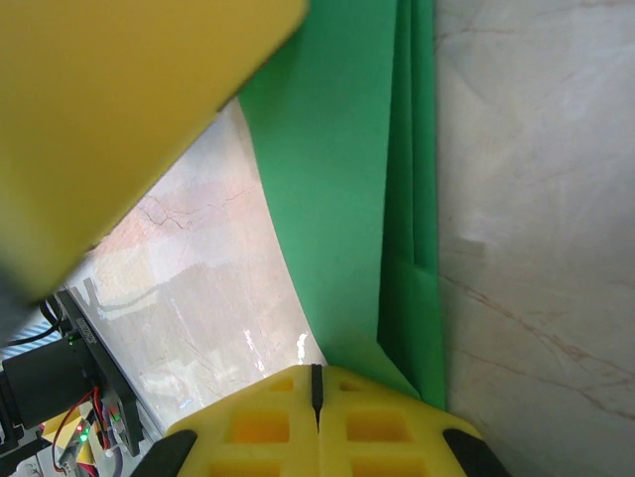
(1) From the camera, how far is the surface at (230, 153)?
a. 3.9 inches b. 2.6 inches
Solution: a.
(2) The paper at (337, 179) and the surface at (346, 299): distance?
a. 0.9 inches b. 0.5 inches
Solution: a.
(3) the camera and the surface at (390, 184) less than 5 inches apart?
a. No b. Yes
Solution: b.
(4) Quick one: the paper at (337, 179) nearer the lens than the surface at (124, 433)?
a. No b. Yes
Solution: b.
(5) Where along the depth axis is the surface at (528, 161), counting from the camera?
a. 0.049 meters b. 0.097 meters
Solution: a.
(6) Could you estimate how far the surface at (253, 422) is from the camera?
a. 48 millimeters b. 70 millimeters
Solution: b.
